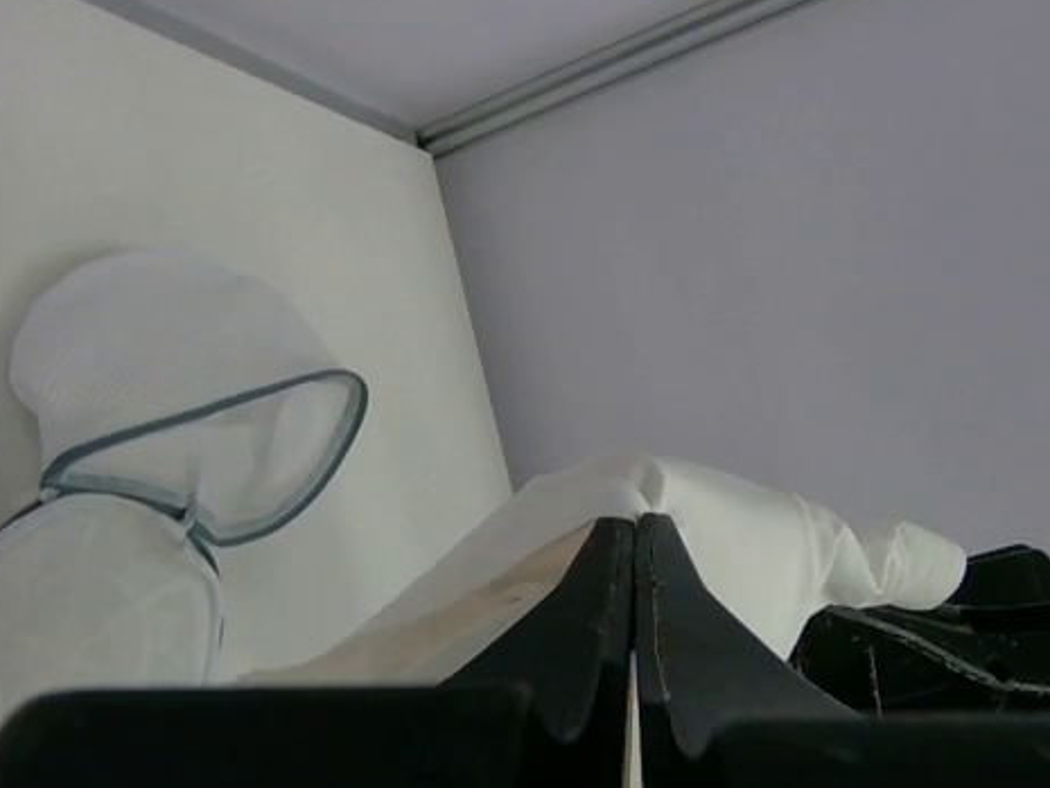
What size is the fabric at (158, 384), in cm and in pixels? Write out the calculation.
True size: about 19.7 cm
Endpoints: (16, 336), (348, 448)
Size in pixels = sqrt((348 - 16)^2 + (448 - 336)^2) = 350 px
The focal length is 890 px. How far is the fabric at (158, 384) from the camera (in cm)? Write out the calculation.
Depth = focal length * true size / size in pixels = 890 * 19.7 / 350 = 50.1 cm
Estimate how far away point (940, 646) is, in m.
0.255
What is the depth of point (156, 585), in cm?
47.7
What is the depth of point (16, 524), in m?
0.399
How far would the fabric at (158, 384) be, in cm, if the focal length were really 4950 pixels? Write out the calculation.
Depth = focal length * true size / size in pixels = 4950 * 19.7 / 350 = 278.6 cm
